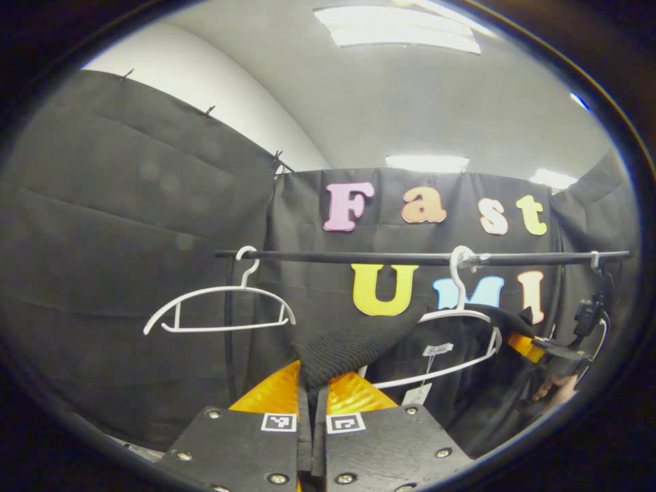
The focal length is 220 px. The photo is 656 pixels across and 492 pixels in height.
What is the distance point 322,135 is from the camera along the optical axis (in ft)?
9.202

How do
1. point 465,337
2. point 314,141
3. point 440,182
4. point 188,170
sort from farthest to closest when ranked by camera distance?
1. point 314,141
2. point 440,182
3. point 188,170
4. point 465,337

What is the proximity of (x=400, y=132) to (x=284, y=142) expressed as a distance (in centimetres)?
151.4

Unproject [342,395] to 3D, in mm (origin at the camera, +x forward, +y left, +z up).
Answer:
(87, -9, -87)

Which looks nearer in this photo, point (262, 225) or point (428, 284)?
point (428, 284)

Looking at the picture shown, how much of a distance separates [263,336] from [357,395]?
116.5 cm

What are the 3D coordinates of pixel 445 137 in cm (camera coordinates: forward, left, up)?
(218.9, -154.0, 157.4)

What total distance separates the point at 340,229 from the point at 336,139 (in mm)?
2316

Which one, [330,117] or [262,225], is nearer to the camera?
[262,225]

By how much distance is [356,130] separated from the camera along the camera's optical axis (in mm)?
2571

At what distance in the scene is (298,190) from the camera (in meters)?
1.378

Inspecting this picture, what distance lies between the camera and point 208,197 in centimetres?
100.0

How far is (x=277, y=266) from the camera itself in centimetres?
118.1

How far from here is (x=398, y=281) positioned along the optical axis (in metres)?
0.979

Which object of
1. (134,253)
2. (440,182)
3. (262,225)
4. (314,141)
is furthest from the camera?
(314,141)

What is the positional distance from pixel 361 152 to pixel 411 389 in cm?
340.0

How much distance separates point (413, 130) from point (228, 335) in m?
2.972

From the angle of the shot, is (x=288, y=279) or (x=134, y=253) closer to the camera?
(x=134, y=253)

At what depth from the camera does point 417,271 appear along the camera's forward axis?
3.188 feet

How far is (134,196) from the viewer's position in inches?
24.41

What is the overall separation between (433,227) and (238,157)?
4.146 feet

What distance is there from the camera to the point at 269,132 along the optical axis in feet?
6.092

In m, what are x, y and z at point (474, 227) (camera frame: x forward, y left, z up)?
(0.936, -0.756, 0.107)
